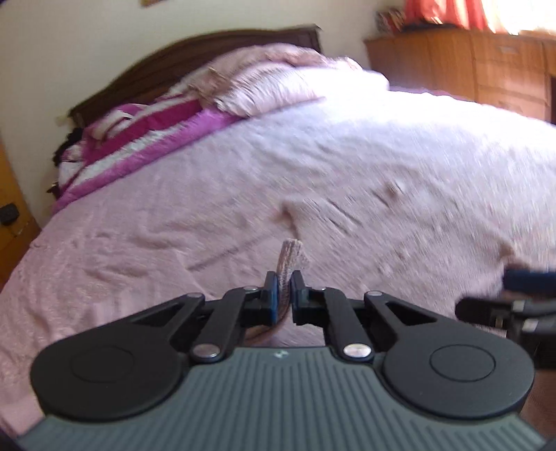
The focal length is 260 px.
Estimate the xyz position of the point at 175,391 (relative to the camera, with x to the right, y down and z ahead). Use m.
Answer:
(-0.023, 0.039, 0.043)

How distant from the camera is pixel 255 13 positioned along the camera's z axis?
1600mm

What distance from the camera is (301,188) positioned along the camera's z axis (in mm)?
367

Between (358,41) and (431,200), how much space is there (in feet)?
7.778

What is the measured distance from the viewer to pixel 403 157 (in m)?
0.390

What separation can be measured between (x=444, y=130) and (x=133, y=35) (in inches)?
83.06

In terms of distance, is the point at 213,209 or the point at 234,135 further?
the point at 234,135

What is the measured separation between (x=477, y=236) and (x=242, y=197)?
31.7 centimetres

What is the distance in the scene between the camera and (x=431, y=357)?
50mm

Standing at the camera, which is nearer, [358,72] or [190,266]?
[190,266]

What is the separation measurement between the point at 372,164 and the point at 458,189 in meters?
0.146

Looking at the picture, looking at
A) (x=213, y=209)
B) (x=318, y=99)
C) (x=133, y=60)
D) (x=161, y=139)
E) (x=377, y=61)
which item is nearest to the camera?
(x=213, y=209)

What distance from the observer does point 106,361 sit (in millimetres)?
46

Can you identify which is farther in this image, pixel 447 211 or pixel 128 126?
pixel 128 126

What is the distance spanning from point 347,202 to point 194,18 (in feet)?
6.693

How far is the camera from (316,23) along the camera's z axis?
1.763 metres

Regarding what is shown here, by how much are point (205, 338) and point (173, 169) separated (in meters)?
0.741

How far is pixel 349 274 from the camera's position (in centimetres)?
20.4

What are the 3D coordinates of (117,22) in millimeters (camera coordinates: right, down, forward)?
(-1272, -1480, 1268)

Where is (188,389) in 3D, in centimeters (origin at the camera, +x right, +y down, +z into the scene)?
(-2.1, 3.9, 4.5)

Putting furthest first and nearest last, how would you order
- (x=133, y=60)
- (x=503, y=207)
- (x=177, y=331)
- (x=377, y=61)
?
1. (x=377, y=61)
2. (x=133, y=60)
3. (x=503, y=207)
4. (x=177, y=331)

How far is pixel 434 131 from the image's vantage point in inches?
18.63

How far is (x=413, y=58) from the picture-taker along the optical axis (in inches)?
59.12
